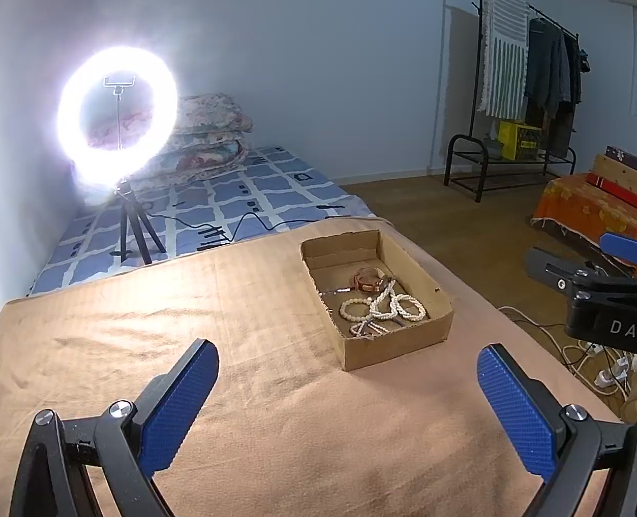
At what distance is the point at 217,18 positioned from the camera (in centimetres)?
119.6

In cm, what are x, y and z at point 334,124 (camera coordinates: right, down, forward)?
(8.5, -80.7, 177.0)

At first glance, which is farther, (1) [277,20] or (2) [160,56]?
(1) [277,20]

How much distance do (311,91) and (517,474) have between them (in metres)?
1.844

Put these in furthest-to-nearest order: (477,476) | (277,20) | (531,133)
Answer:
(531,133) → (277,20) → (477,476)

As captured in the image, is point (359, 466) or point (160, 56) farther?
point (160, 56)

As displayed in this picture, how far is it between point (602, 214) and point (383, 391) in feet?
4.955

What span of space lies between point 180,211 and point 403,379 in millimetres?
814

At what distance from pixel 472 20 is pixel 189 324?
2597mm

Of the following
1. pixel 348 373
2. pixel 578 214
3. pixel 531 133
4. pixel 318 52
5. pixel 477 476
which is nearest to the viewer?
pixel 477 476

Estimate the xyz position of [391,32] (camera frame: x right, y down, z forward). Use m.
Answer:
(0.423, -1.417, 1.550)

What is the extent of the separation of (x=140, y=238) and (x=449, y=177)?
2.105 m

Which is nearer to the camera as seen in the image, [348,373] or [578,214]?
[348,373]

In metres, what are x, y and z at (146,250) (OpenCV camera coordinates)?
(-0.379, -0.017, 0.613)

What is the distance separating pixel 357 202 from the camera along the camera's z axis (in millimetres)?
904

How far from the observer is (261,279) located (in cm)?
57.8

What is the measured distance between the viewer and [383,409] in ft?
1.124

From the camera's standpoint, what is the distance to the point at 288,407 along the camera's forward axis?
35.0 centimetres

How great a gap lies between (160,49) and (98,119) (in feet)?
1.815

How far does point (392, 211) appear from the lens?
1.660 m

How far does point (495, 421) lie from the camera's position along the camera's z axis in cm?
30.5

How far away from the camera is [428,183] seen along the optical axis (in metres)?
2.043

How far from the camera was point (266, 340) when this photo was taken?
0.448 metres
